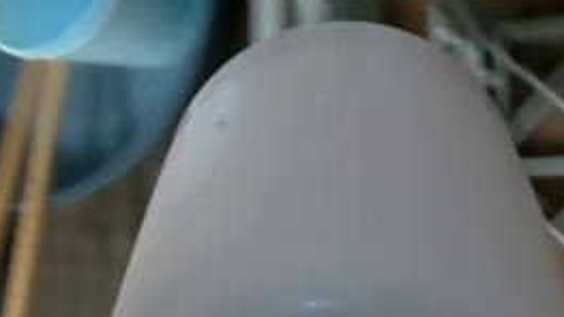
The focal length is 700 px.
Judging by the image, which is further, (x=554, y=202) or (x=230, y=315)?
(x=554, y=202)

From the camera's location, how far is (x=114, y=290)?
0.36m

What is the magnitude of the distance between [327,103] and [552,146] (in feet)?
0.67

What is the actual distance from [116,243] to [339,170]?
29.6 cm

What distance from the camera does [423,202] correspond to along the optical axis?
0.08m

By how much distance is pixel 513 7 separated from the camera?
0.28 m

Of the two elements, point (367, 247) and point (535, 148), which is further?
point (535, 148)

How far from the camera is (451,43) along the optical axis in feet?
0.93

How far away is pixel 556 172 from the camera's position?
0.26m

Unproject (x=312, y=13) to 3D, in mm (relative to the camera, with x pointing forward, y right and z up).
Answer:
(248, 11, 52)

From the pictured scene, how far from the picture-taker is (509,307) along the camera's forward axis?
6.9 centimetres

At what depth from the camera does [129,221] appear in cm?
35.7

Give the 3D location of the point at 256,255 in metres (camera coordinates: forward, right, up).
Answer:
(0.072, -0.003, -0.010)

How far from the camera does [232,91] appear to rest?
0.10m

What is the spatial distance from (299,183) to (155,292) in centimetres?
2.0

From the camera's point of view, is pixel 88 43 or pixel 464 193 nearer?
pixel 464 193

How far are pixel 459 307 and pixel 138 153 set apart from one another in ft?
0.82

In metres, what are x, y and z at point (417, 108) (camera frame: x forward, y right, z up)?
(0.092, 0.018, 0.007)

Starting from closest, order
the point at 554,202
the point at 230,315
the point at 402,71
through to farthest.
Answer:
the point at 230,315 → the point at 402,71 → the point at 554,202

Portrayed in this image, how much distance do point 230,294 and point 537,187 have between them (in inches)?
8.97

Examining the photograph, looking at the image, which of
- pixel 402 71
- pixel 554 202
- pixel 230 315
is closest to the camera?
pixel 230 315

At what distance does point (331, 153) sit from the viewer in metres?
0.08
